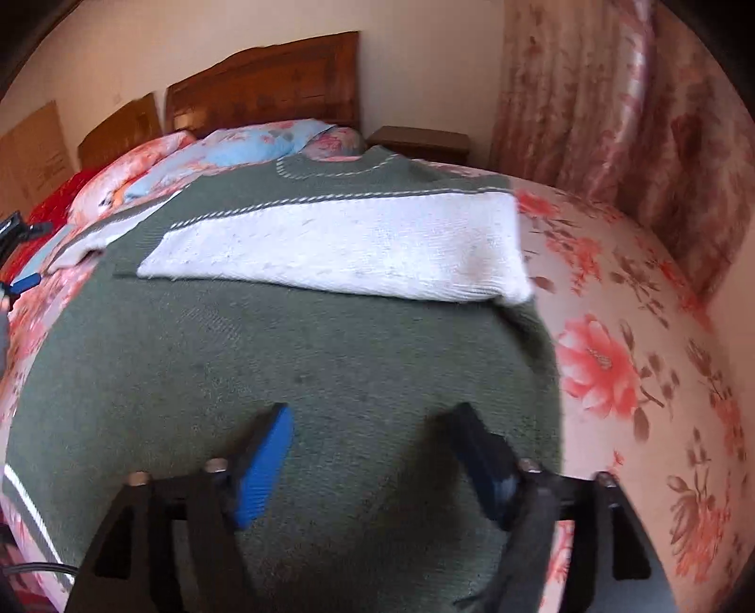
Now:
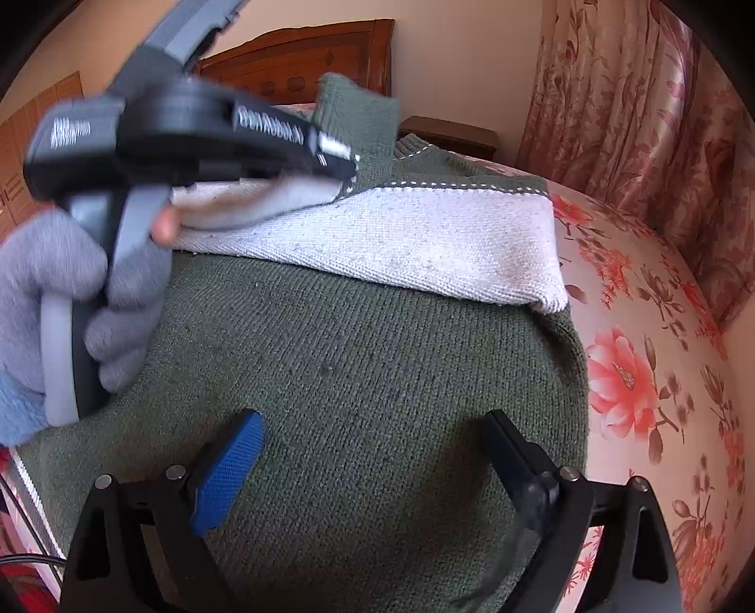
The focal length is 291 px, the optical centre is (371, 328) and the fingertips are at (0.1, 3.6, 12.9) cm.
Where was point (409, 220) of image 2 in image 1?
[373, 230]
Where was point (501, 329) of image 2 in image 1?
[466, 326]
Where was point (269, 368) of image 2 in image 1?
[247, 380]
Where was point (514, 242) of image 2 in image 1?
[475, 241]
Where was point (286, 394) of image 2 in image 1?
[265, 402]
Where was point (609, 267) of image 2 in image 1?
[579, 255]
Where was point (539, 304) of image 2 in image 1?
[502, 298]
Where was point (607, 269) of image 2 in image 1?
[576, 257]
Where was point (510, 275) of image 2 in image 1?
[470, 272]
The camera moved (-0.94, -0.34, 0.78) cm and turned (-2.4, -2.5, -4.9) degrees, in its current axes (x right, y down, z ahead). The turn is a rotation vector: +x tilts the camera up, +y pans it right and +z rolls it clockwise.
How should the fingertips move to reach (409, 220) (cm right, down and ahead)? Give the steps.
In image 1: (373, 230)
Lens distortion: too large to triangulate
Estimated depth ≈ 17.7 cm
Right of the camera ≈ 2.5 cm
Down from the camera ≈ -7.0 cm
Offset = (right, down, depth) − fingertips = (2.5, -7.0, 17.7) − (0.1, 3.6, 12.9) = (2.4, -10.6, 4.8) cm
Between the fingers? no
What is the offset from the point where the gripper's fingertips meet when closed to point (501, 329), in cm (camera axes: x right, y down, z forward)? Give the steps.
In image 1: (466, 326)
Lens distortion: too large to triangulate
Estimated depth ≈ 13.8 cm
Right of the camera ≈ 6.7 cm
Down from the camera ≈ 0.0 cm
Offset = (right, down, depth) − fingertips = (6.7, 0.0, 13.8) − (0.1, 3.6, 12.9) = (6.6, -3.6, 0.9) cm
Between the fingers? no
